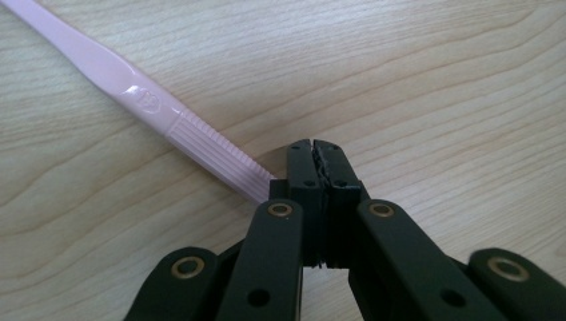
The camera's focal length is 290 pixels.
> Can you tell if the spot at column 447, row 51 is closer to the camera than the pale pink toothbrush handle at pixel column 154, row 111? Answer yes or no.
No.
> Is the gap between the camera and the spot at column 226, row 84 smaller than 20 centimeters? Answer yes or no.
Yes.
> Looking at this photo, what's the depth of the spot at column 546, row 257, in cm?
Approx. 15.7 centimeters.
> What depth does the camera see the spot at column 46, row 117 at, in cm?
Approx. 8.9 centimeters.
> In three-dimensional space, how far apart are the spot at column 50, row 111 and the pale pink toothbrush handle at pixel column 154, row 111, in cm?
Approx. 3.1 centimeters.
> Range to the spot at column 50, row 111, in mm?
Approx. 89 millimeters.
